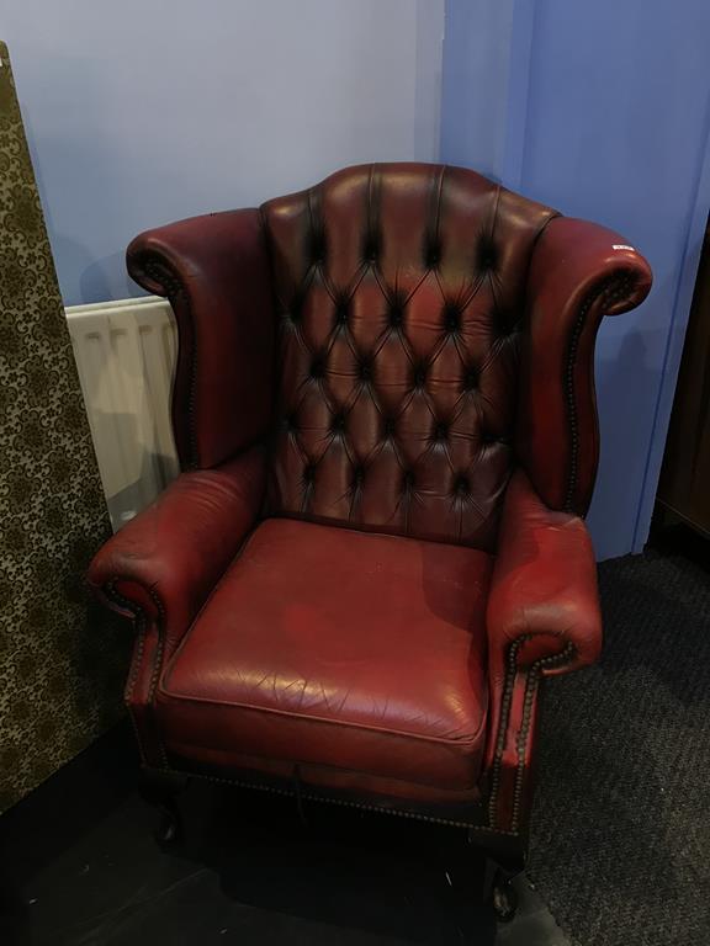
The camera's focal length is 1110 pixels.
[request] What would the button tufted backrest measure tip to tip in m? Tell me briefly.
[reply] Approximately 0.67 meters.
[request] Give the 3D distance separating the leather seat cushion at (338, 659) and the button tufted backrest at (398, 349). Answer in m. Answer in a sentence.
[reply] I get 0.62 meters.
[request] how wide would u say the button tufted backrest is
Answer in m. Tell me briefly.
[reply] Something like 0.44 meters.
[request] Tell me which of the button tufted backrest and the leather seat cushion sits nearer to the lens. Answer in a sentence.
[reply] That's the leather seat cushion.
